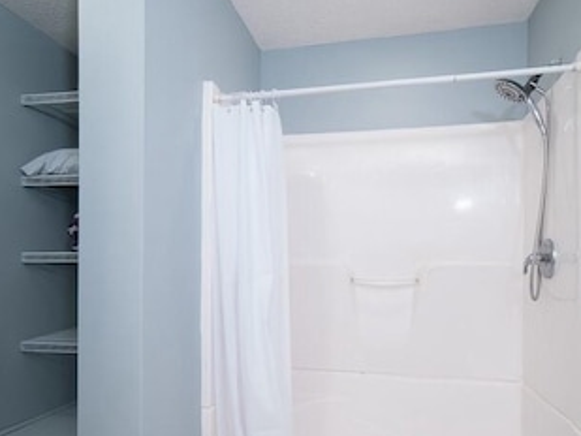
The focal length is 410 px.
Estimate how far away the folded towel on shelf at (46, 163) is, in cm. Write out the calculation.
Edges: (20, 168), (78, 166)
Physical size ≈ 27.4 cm
Apparent size = √((78 − 20)² + (168 − 166)²) = 58 px
Depth = focal length × physical size / apparent size = 410 × 27.4 / 58 = 193.7 cm
